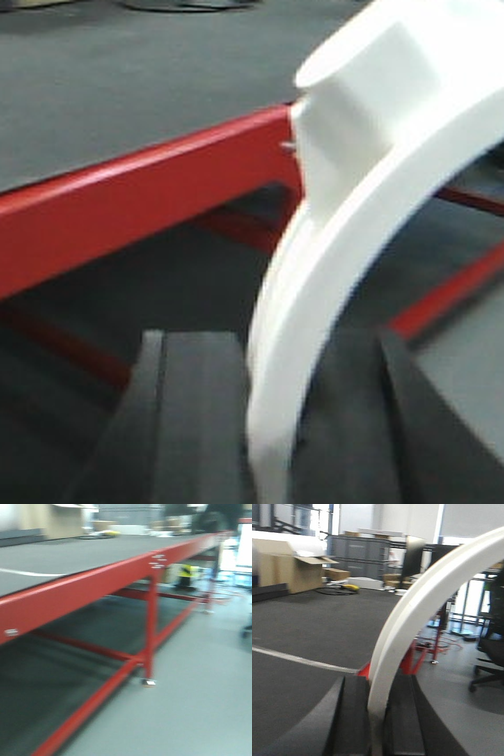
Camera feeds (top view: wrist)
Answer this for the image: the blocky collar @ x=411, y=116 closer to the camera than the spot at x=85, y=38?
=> yes
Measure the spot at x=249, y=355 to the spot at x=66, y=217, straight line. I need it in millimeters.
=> About 837mm apart.
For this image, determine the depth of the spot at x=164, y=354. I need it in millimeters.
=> It's roughly 111mm from the lens.
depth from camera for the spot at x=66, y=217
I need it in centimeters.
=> The spot at x=66, y=217 sits about 92.2cm away.
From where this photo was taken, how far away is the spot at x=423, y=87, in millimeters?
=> 97mm from the camera.
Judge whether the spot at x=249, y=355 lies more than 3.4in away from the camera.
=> yes
